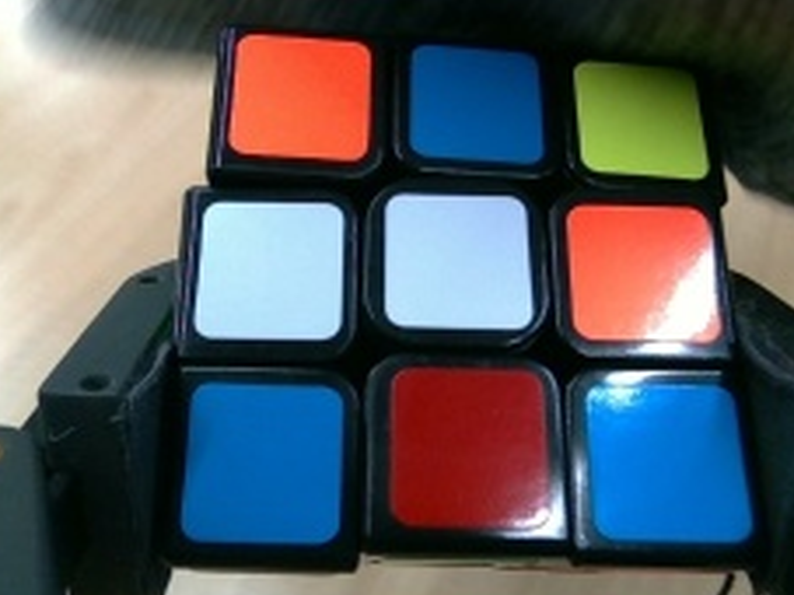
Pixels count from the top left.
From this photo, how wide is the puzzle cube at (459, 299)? 60 millimeters.
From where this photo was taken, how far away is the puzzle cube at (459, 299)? 83 millimeters.
